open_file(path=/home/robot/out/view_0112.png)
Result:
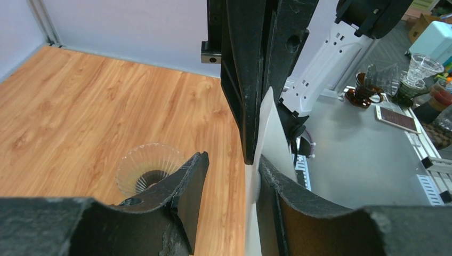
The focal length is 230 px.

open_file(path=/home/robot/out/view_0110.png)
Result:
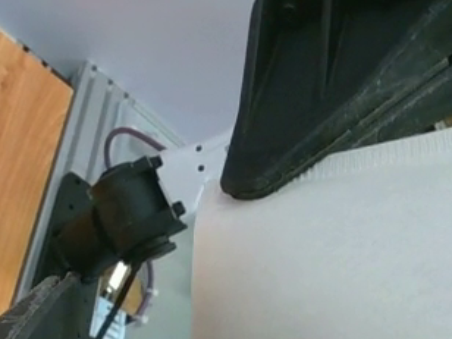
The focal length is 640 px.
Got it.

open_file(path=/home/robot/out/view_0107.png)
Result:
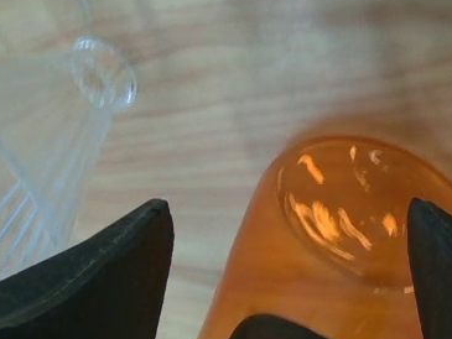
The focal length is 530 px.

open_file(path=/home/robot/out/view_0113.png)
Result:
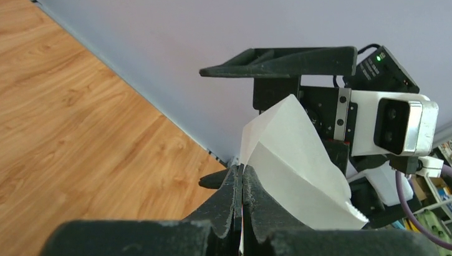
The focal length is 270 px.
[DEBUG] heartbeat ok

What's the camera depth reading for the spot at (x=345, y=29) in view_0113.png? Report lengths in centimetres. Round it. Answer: ~62 centimetres
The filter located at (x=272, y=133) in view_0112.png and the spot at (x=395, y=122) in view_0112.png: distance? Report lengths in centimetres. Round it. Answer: ~84 centimetres
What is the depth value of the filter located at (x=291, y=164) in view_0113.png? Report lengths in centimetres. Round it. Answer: ~15 centimetres
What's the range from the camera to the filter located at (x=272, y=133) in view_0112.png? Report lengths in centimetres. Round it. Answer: ~15 centimetres
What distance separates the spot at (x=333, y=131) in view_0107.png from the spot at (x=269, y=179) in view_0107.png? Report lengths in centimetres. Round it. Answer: ~3 centimetres
